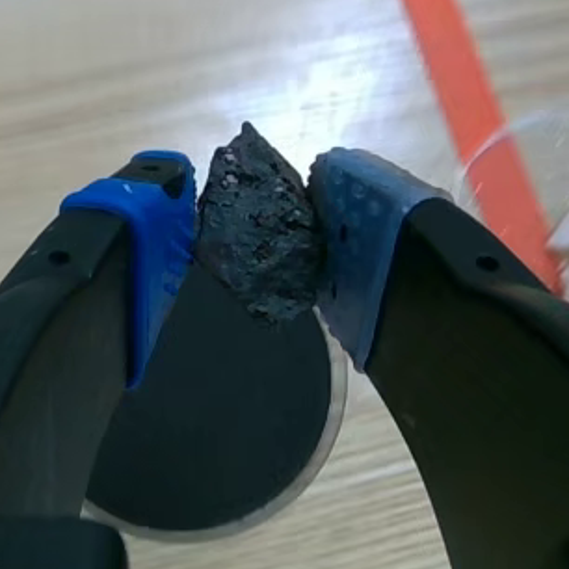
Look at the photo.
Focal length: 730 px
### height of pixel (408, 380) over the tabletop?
85 millimetres

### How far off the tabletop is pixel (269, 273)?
66 millimetres

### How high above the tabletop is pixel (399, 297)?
88 millimetres

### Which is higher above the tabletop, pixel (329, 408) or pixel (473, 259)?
Pixel (473, 259)

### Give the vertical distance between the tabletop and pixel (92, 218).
92 millimetres

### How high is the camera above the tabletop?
212 millimetres

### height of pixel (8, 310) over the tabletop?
112 millimetres

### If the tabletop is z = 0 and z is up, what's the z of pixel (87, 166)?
0 millimetres

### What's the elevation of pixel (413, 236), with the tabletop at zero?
97 millimetres

